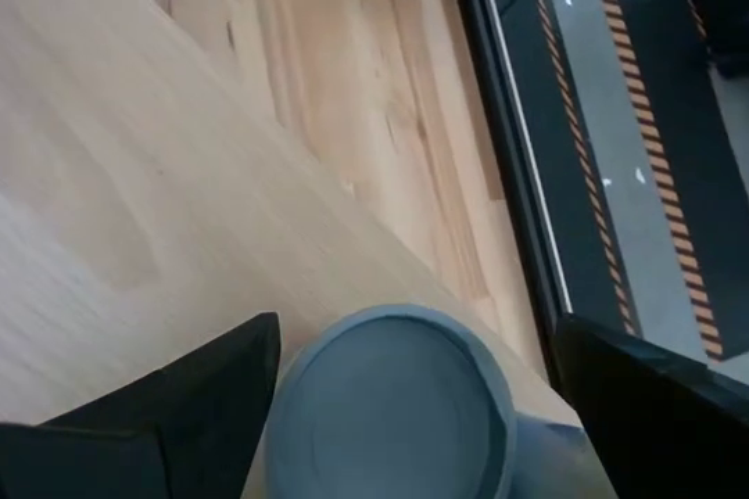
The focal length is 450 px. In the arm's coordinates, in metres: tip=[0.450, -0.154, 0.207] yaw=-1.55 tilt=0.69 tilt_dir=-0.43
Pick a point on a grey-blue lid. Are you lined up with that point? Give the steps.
Grey-blue lid: pixel (390, 429)
Where the gripper would land if it went straight down: (414, 329)
Error right in the image ≈ -0.006 m
Error up in the image ≈ -0.025 m
Image right, in the arm's axes = (cos(yaw), sin(yaw)) = (cos(-1.55), sin(-1.55)) = (0.021, -1.000)
Image up, in the arm's axes = (-sin(yaw), cos(yaw)) = (1.000, 0.021)
Move = error right × image right + error up × image up = -0.006 × (0.021, -1.000) + (-0.025) × (1.000, 0.021) = (-0.025, 0.005) m
New position = tip + move = (0.450, -0.154) + (-0.025, 0.005) = (0.425, -0.149) m
Length of the move = √((-0.025)² + 0.005²) = 0.025 m
Lined up (within 0.02 m)? 0.025 ≥ 0.02, so no
